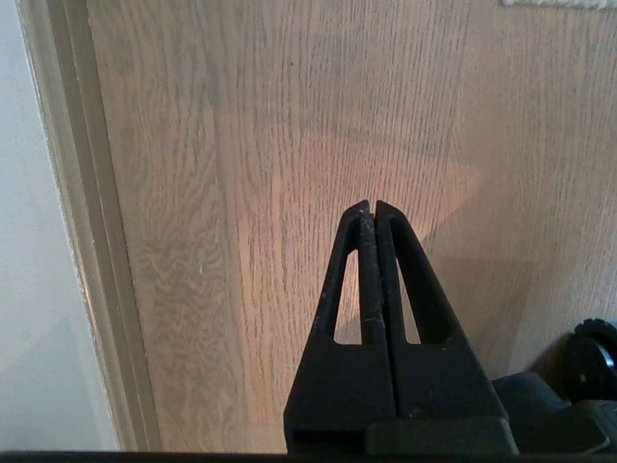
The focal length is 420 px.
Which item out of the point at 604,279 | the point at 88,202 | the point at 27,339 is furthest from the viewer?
the point at 604,279

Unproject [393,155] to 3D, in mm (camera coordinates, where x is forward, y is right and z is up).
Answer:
(458, 92, 82)

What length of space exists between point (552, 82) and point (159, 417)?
66.7 centimetres

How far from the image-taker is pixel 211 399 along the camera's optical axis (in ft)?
1.996

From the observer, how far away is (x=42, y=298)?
0.406 m

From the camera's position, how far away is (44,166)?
0.394 meters

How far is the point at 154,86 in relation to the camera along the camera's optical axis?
1.452ft

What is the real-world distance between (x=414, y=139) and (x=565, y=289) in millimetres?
278

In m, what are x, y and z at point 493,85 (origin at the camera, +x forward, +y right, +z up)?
(0.422, 0.190, 0.150)

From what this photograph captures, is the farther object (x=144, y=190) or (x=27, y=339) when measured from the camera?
(x=144, y=190)

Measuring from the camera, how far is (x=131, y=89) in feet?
1.458

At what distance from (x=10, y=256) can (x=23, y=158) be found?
83mm

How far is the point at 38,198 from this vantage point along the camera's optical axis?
0.390 metres

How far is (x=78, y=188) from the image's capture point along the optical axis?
0.425 meters

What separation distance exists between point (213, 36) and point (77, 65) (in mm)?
129

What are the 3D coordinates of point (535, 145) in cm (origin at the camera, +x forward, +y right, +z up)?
(44.2, 24.7, 9.3)

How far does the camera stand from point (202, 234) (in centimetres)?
50.8

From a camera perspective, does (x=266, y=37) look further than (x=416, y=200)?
No

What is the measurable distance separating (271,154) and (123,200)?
0.589ft

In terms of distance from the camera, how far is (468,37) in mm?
406

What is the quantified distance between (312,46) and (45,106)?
0.248 meters

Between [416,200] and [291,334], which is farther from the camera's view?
[291,334]

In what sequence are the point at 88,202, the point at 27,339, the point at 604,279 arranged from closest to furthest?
1. the point at 27,339
2. the point at 88,202
3. the point at 604,279
